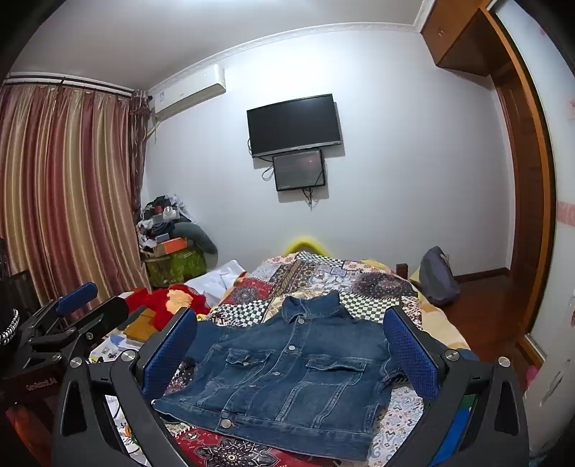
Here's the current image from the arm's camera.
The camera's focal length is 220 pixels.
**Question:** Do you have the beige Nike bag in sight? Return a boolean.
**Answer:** False

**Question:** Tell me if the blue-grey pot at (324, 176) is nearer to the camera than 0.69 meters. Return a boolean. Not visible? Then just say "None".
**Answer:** None

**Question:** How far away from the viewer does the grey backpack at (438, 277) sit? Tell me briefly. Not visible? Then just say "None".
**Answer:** Its depth is about 1.43 meters.

